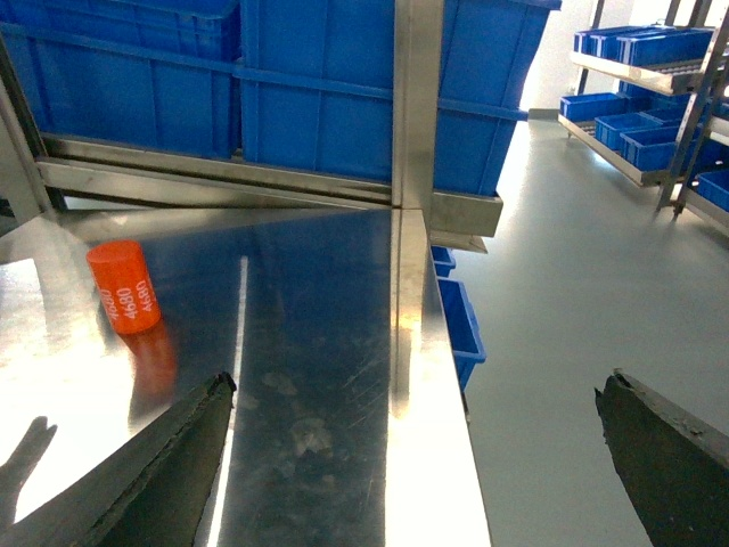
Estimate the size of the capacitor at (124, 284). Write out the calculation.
True span ≈ 9.3 cm
Endpoints: (109, 242), (142, 332)
Apparent span = √((142 − 109)² + (332 − 242)²) = 96 px
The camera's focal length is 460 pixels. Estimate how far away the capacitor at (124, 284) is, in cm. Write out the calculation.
Distance = focal length × true span / apparent span = 460 × 9.3 / 96 = 44.6 cm
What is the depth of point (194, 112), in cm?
81.1
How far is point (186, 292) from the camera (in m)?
0.53
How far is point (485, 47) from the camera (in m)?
0.69
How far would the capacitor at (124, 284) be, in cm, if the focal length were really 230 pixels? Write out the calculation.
Distance = focal length × true span / apparent span = 230 × 9.3 / 96 = 22.3 cm
